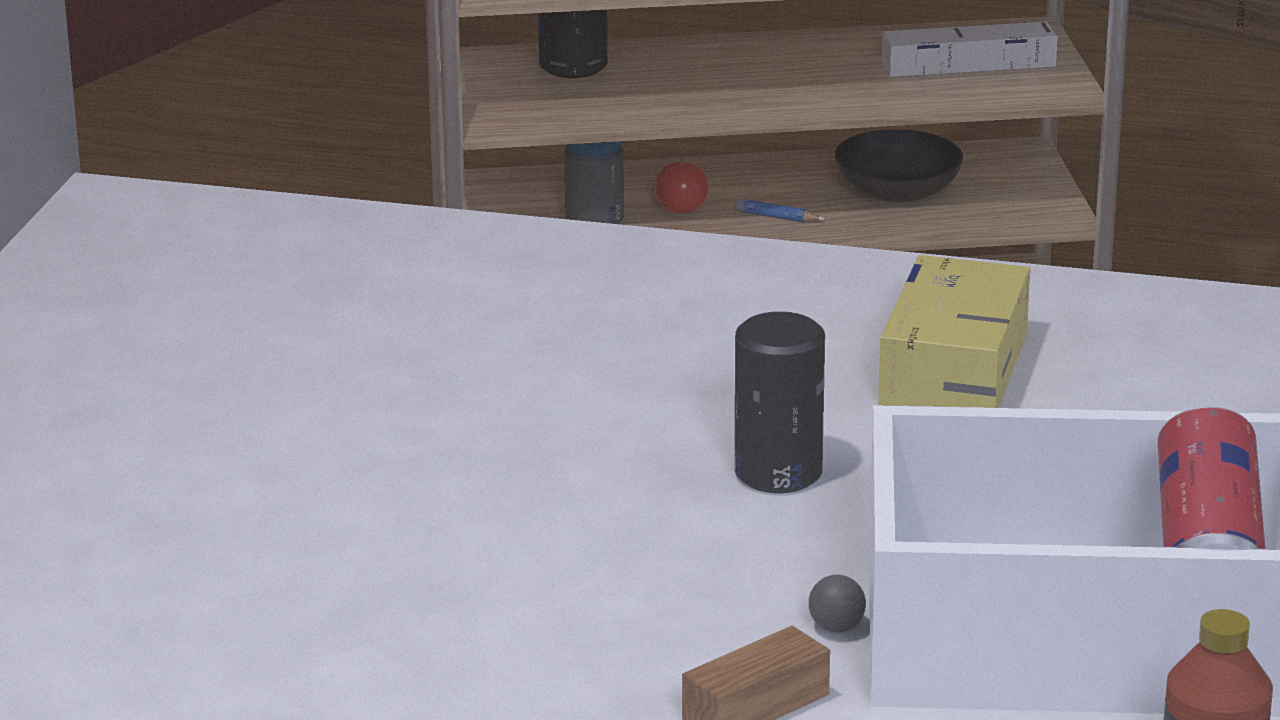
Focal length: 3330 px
distance the spot at (969, 516) to the ball at (837, 603) (m):
0.14
camera range to the bottle at (1219, 675) (m):
2.02
distance from camera to the ball at (837, 603) (m):
2.27
measured depth of the can at (1210, 481) (m):
2.19
